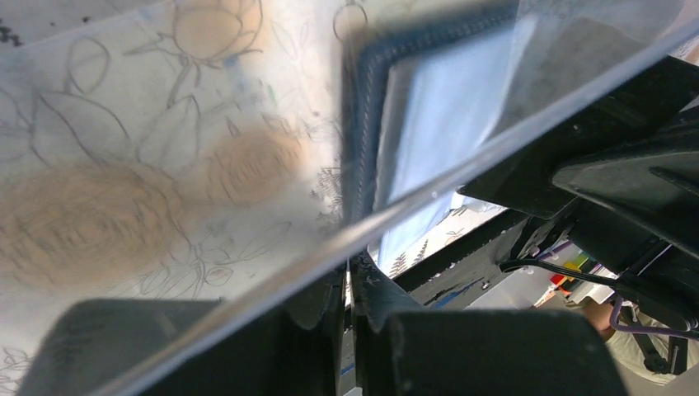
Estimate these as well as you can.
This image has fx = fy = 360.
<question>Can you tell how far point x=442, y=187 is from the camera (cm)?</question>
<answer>roughly 15.3 centimetres</answer>
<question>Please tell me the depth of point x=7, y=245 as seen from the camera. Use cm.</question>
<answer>roughly 7.4 centimetres</answer>
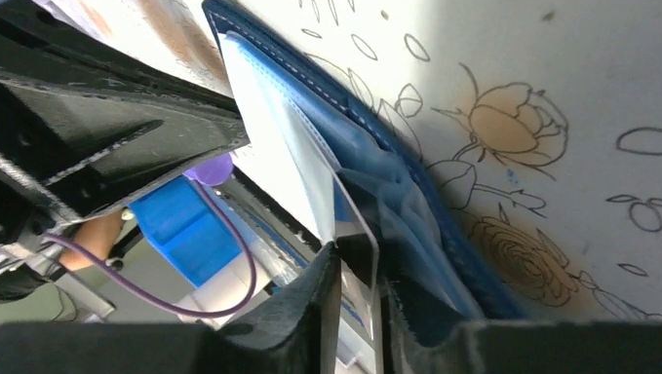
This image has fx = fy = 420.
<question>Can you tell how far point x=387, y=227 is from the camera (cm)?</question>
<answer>roughly 10.4 centimetres</answer>
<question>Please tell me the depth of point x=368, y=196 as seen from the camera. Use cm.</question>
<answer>roughly 10.6 centimetres</answer>
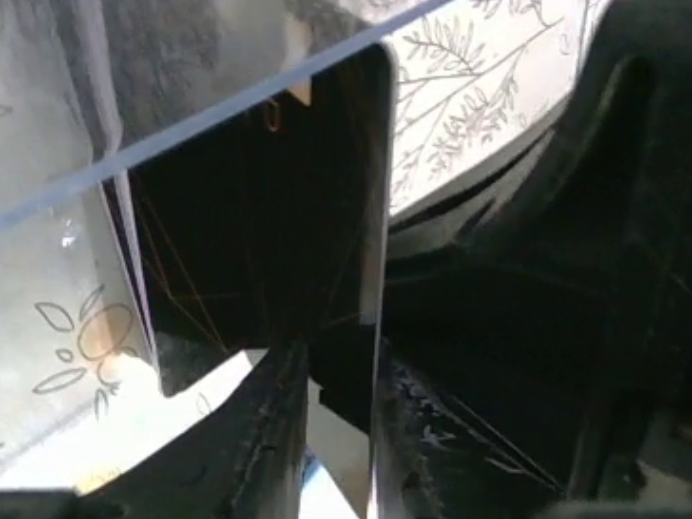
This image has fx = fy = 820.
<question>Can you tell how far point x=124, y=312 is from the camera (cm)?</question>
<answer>roughly 16.5 centimetres</answer>
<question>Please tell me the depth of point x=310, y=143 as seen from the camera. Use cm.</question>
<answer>roughly 12.8 centimetres</answer>
